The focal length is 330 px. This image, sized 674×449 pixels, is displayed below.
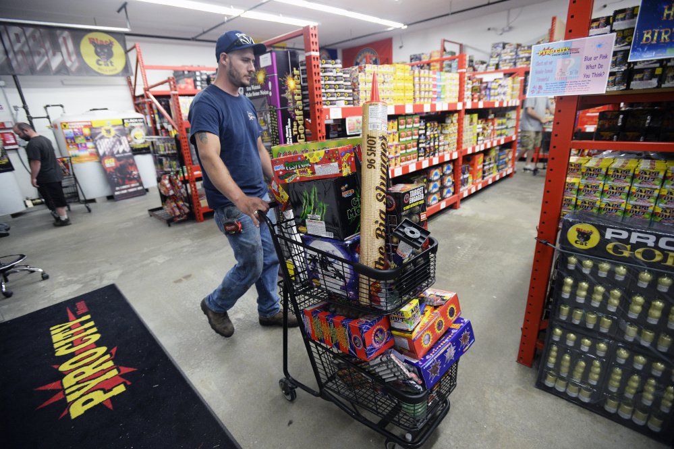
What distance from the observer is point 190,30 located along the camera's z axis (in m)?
10.1

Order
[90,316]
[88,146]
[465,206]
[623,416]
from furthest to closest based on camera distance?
1. [88,146]
2. [465,206]
3. [90,316]
4. [623,416]

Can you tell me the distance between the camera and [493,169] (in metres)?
6.11

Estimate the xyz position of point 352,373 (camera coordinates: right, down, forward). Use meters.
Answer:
(0.08, 0.73, 1.62)

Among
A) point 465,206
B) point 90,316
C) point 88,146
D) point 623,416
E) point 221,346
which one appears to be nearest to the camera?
point 623,416

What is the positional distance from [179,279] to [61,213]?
13.1 feet

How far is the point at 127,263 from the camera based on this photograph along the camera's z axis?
3.93m

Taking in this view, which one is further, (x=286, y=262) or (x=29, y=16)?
(x=29, y=16)

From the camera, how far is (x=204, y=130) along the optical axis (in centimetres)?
181

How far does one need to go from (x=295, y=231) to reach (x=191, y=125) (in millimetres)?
878

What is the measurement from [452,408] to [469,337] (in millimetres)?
449

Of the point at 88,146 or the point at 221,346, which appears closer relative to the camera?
the point at 221,346

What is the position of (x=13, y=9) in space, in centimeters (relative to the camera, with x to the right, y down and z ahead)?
(-701, -466, 720)

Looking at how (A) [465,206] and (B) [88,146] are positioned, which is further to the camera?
(B) [88,146]

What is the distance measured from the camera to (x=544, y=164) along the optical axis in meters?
7.72

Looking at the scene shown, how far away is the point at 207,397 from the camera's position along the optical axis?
6.26ft

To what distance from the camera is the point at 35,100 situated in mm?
7809

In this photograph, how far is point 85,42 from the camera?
759cm

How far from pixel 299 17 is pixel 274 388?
10849 mm

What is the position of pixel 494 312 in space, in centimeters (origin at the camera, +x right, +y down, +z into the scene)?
(117, 65, 247)

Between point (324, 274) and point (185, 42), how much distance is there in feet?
41.2

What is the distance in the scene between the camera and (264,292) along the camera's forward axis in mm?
2422

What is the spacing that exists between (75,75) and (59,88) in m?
1.07
